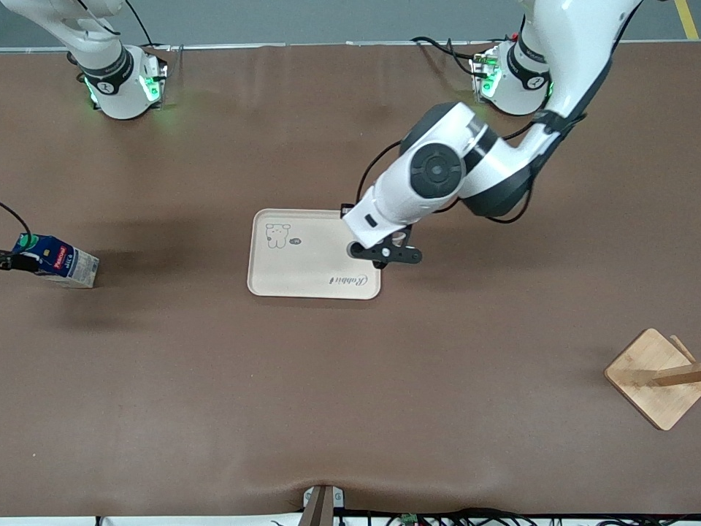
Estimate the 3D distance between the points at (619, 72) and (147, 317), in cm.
138.9
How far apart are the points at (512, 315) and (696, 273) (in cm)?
44.6
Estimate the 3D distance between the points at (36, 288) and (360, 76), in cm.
97.5
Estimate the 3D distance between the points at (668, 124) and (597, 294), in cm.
53.7
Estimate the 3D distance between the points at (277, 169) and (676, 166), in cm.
100.0
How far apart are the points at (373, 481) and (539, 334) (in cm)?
48.2
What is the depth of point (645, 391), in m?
1.000
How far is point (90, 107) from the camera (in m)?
1.286
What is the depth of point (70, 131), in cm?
126.9
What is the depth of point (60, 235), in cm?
116.9
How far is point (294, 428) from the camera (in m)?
1.005
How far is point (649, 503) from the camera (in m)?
0.936
